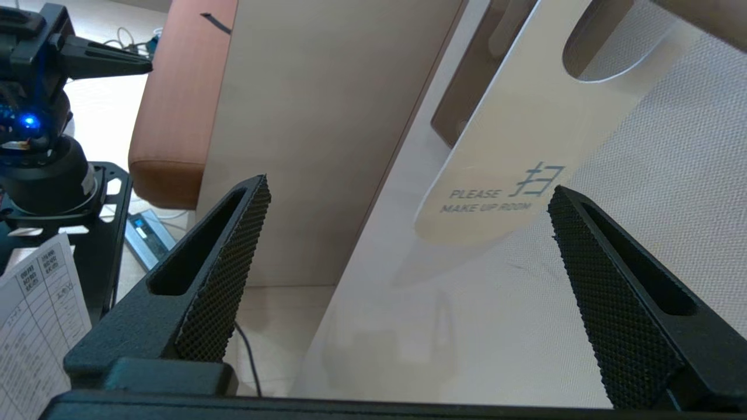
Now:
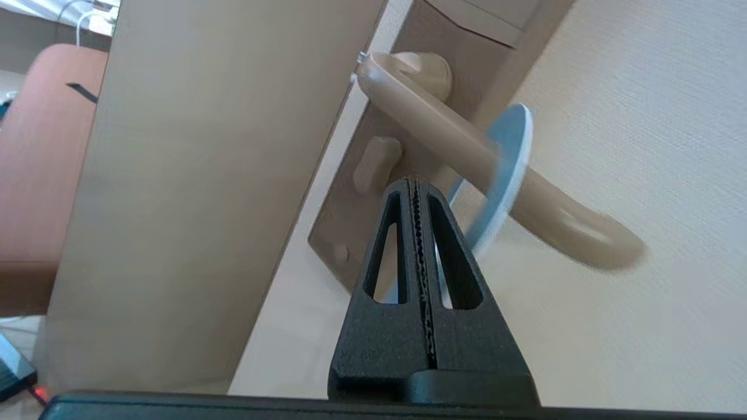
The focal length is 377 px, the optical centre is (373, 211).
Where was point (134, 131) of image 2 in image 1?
[263, 43]
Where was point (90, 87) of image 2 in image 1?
[220, 17]
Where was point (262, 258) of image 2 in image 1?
[367, 176]
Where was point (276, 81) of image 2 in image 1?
out of view
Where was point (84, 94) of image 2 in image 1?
[216, 23]
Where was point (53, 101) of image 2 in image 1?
[191, 29]
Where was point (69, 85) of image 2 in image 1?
[202, 15]
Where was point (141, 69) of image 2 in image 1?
out of view
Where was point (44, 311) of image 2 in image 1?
[194, 207]
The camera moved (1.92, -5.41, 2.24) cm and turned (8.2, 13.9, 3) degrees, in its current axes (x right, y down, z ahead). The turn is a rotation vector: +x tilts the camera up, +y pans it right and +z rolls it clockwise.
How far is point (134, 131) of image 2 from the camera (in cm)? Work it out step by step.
Same point in image 1: (263, 43)
Lens distortion: small
Without the rotation = (263, 43) rotated by (-8.2, -13.9, -3) degrees = (155, 99)
Parallax in y = 99 - 131 = -32 px
Pixels from centre = 99 - 211 = -112 px
Depth = (focal length * move down - pixels from centre * move ahead) / parallax = (377 * (-5.41) - (-112) * 2.24) / (-32) = (-2039.57 - (-250.88)) / (-32) = -1788.69 / (-32) = 55.9 cm
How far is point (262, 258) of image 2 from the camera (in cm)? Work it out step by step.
Same point in image 1: (367, 176)
Lens distortion: small
Without the rotation = (367, 176) rotated by (-8.2, -13.9, -3) degrees = (273, 233)
Parallax in y = 233 - 258 = -25 px
Pixels from centre = 233 - 211 = 22 px
Depth = (focal length * move down - pixels from centre * move ahead) / parallax = (377 * (-5.41) - 22 * 2.24) / (-25) = (-2039.57 - 49.28) / (-25) = -2088.85 / (-25) = 83.6 cm
